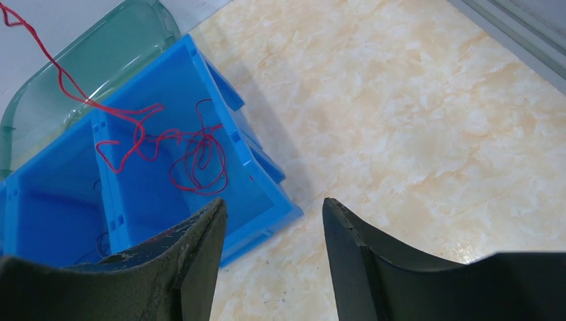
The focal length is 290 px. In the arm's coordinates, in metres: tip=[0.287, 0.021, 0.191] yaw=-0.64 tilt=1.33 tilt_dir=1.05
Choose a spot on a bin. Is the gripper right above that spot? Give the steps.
Bin: at (150, 206)
Where the gripper would land: (347, 249)
Gap right in the image ≈ -0.201 m
Gap up in the image ≈ 0.046 m
Image right, in the arm's axes = (cos(yaw), sin(yaw)) = (cos(-0.64), sin(-0.64)) = (0.802, -0.597)
Image up, in the arm's axes = (-sin(yaw), cos(yaw)) = (0.597, 0.802)
Move = gap right × image right + gap up × image up = -0.201 × (0.802, -0.597) + 0.046 × (0.597, 0.802) = (-0.134, 0.157) m
New position = tip + move = (0.287, 0.021) + (-0.134, 0.157) = (0.153, 0.178) m
Length of the move = √((-0.134)² + 0.157²) = 0.206 m
Lined up (within 0.02 m)? 0.206 ≥ 0.02, so no
